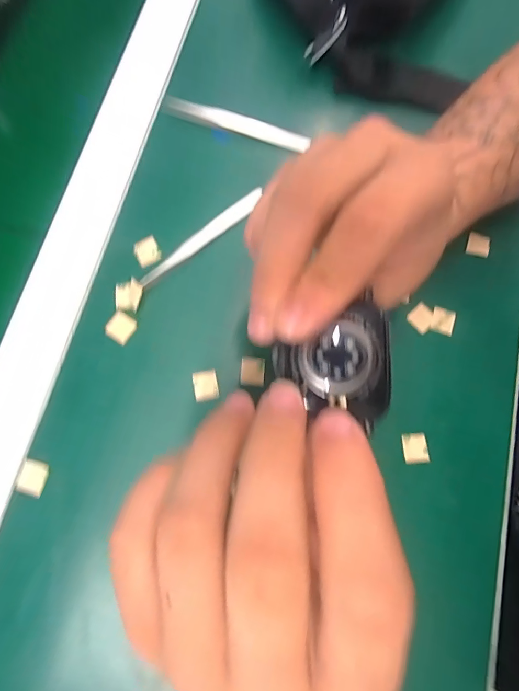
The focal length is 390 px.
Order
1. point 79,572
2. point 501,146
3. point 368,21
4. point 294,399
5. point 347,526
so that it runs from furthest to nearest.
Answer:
point 368,21 → point 79,572 → point 501,146 → point 294,399 → point 347,526

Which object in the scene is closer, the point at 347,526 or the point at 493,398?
the point at 347,526

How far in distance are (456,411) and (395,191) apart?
0.184 meters

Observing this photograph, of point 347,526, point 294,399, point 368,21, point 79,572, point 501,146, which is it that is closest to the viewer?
point 347,526

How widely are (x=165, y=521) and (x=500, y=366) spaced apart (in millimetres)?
254

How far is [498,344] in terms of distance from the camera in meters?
0.272

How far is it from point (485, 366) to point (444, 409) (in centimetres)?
4.3

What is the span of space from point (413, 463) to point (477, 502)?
0.146 feet

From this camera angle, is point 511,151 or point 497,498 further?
point 497,498

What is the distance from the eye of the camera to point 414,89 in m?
0.314

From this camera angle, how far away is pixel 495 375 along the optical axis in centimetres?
26.7

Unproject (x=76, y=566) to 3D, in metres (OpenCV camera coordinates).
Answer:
(-0.113, 0.137, 0.244)

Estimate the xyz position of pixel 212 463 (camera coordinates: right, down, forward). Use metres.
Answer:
(-0.013, 0.034, 0.113)

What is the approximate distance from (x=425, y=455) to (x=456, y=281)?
125mm

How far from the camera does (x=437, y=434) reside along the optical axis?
0.838 feet

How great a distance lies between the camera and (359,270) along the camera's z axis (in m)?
0.120

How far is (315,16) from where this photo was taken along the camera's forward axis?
0.304 m

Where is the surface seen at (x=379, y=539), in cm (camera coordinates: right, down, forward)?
(2.6, 4.2, 8.5)

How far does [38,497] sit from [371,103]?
36.8 centimetres

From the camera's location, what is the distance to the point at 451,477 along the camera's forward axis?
249 millimetres

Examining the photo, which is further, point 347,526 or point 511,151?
point 511,151

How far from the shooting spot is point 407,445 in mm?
253

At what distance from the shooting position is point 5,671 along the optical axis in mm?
218
